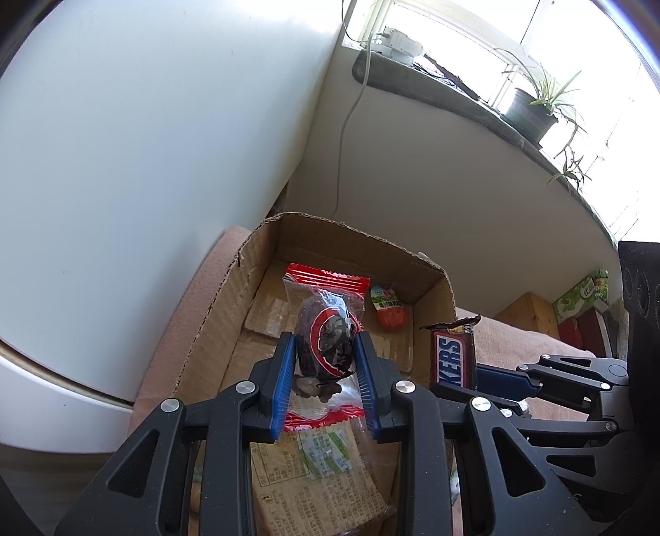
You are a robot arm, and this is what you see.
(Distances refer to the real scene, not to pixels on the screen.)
As the crow flies, the spot at (291, 136) to the spot at (539, 222) is 28 inches.
The distance from the camera to the spot at (539, 222) comes out to 21 inches.
The camera is separated from the spot at (373, 59) by 15 inches.
Given the spot at (493, 234) and the spot at (291, 136), the farther one from the lens is the spot at (493, 234).
A string stretched from the spot at (463, 176) to the spot at (373, 59) would measure 14 inches.
Measured from the camera, the spot at (463, 176) is 21 inches away.
Between the spot at (335, 205) and the spot at (210, 291), the object deeper in the scene is the spot at (335, 205).
The distance from the spot at (493, 234) to the spot at (335, 205) is 19 inches.
